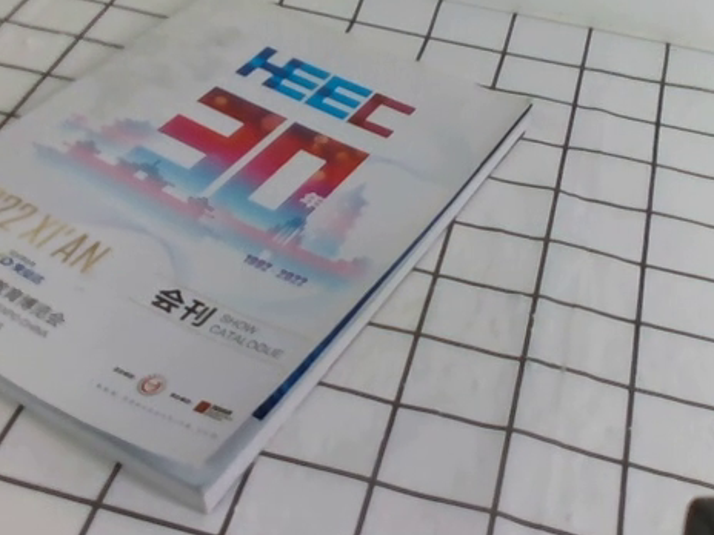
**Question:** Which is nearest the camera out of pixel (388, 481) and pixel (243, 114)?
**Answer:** Pixel (388, 481).

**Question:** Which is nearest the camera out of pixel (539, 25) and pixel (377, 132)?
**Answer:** Pixel (377, 132).

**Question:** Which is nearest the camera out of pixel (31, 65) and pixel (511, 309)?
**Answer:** Pixel (511, 309).

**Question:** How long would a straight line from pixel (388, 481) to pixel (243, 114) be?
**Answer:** About 23.4 cm.

